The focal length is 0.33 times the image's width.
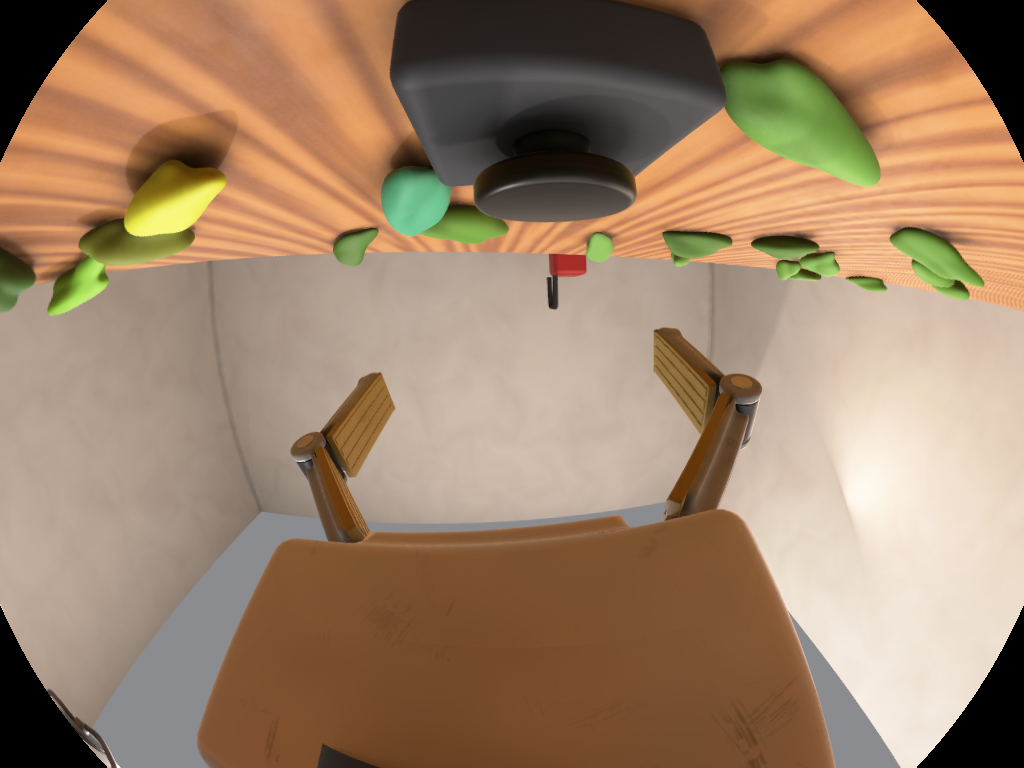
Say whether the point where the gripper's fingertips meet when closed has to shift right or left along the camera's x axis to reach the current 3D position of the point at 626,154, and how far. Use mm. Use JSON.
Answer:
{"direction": "right", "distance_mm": 48}

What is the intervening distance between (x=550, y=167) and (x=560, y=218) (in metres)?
0.055

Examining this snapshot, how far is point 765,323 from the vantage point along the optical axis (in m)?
1.722

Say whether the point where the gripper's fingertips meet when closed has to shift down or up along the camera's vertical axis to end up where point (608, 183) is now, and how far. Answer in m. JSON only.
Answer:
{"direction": "up", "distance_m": 0.059}

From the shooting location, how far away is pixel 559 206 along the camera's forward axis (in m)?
0.122

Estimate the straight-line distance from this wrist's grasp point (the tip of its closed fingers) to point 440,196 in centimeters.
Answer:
15.2

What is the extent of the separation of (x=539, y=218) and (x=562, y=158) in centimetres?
5.4

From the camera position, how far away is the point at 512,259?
219.6 centimetres

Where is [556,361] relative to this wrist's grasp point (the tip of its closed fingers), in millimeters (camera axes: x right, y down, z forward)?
(316, -154, 2213)

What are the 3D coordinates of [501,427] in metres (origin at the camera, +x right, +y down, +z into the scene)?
(-0.078, 0.324, 2.489)

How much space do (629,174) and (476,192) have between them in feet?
0.185

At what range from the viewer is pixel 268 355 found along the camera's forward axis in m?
2.258

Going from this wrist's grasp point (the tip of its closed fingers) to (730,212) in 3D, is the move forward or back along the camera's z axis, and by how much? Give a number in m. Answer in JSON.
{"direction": "forward", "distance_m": 0.136}

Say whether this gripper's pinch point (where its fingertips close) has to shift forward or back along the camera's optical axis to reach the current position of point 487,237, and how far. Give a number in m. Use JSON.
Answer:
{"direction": "forward", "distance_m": 0.206}

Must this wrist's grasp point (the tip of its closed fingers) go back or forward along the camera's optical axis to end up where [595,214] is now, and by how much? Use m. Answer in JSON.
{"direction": "back", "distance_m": 0.038}

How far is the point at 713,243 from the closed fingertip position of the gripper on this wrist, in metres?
0.463

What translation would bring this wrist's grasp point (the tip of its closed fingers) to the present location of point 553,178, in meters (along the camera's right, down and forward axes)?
(0.011, -0.058, -0.080)

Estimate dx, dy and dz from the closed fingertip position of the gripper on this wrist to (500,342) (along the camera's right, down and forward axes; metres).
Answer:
(-0.083, -0.283, 2.162)

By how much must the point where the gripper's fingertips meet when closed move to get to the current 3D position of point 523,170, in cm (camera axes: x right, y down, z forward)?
(0.1, -6.1, -8.0)

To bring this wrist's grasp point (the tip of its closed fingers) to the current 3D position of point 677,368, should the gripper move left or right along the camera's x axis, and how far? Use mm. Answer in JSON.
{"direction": "right", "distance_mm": 70}
